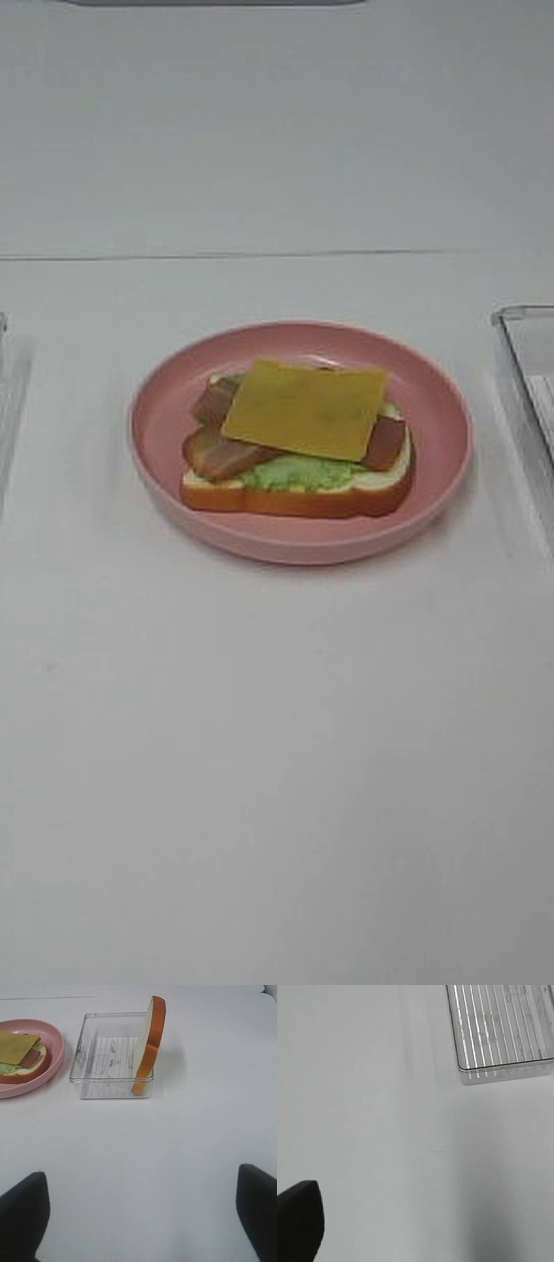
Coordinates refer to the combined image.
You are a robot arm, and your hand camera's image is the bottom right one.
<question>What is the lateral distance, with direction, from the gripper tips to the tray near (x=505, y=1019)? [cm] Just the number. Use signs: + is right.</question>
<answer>7.0</answer>
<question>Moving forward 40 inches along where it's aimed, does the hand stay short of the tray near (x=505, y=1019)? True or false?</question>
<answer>false</answer>
